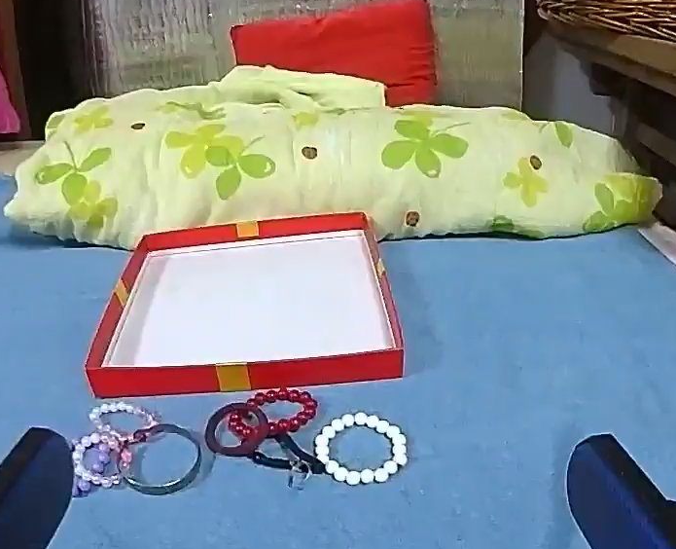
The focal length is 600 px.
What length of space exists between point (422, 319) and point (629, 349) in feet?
0.659

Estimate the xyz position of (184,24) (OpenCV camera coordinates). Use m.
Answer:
(-0.336, -0.549, 1.207)

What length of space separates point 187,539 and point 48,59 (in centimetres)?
122.0

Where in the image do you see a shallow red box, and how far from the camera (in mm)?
(246, 316), 571 mm

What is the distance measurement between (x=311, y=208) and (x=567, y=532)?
1.547 feet

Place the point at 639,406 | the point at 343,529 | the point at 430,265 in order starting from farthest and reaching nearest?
the point at 430,265 → the point at 639,406 → the point at 343,529

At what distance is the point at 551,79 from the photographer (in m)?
1.227

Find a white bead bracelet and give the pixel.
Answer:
(361,451)

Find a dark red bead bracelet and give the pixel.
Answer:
[270, 415]

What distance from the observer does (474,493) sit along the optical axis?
37.4 centimetres

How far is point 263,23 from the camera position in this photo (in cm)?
117.6

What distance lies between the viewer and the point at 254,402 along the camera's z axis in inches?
18.04

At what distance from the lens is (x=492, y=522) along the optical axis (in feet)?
1.158

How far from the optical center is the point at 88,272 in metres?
0.678

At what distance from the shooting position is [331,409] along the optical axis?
455mm

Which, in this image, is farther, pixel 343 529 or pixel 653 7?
pixel 653 7

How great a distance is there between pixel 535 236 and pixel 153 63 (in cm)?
95.8

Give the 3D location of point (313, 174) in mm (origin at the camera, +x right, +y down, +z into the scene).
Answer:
(-28, -117, 697)

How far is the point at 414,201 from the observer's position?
688 millimetres

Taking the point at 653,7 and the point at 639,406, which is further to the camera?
the point at 653,7

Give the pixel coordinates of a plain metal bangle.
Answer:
[160,458]
